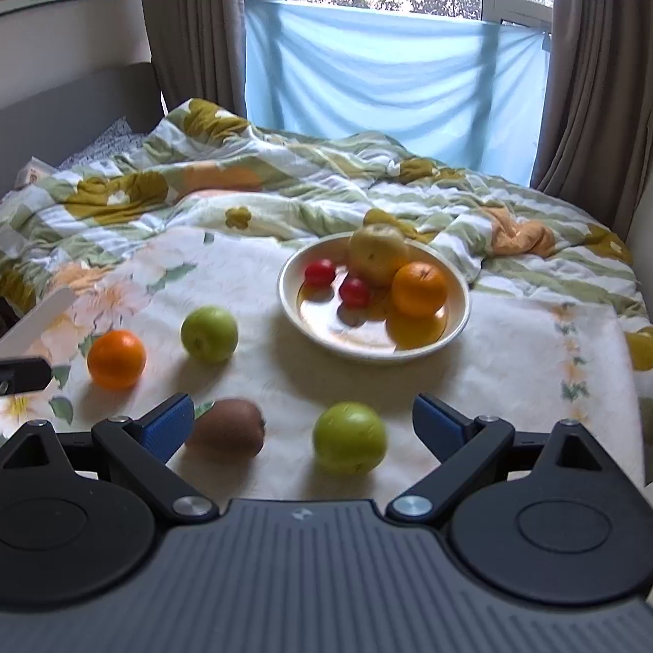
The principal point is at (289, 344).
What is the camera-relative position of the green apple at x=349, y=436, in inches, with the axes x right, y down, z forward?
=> (1.3, 3.3, 9.2)
